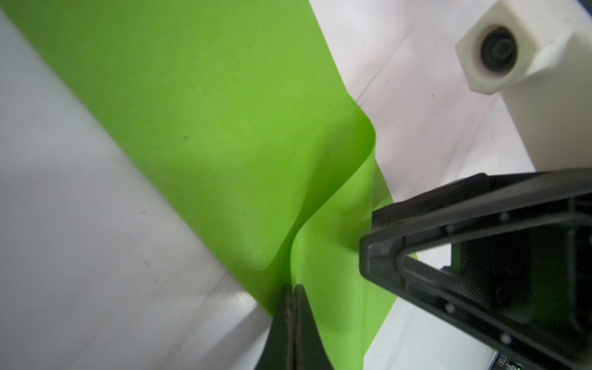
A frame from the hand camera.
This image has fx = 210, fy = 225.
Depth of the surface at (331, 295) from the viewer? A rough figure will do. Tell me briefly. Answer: The surface at (331, 295) is at a depth of 0.10 metres.
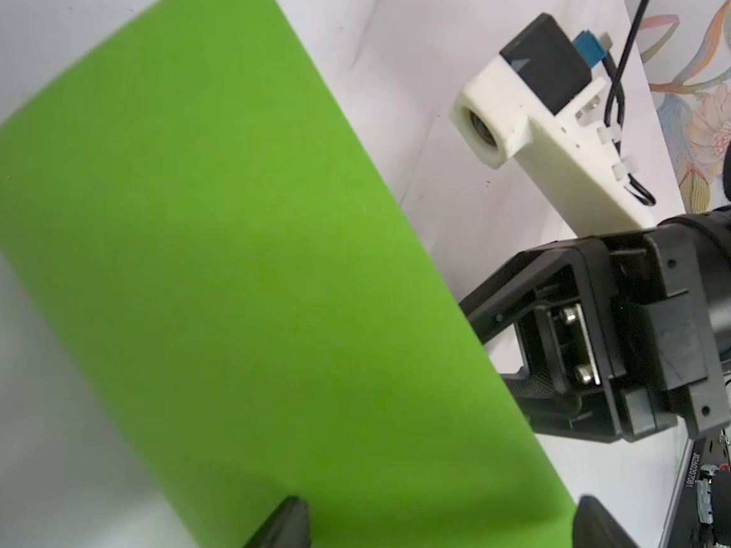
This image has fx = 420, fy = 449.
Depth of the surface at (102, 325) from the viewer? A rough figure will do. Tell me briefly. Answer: The surface at (102, 325) is at a depth of 0.11 metres.
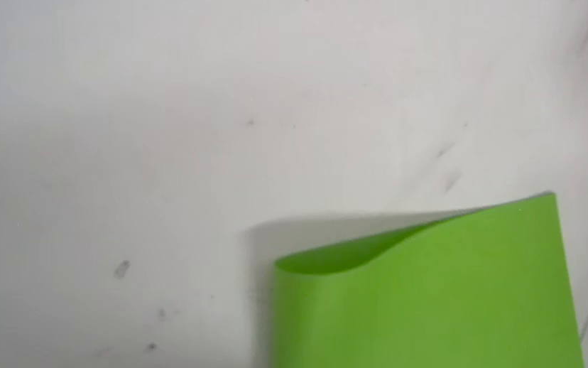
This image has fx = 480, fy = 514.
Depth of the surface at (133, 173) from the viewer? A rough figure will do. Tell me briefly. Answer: The surface at (133, 173) is at a depth of 0.09 metres.
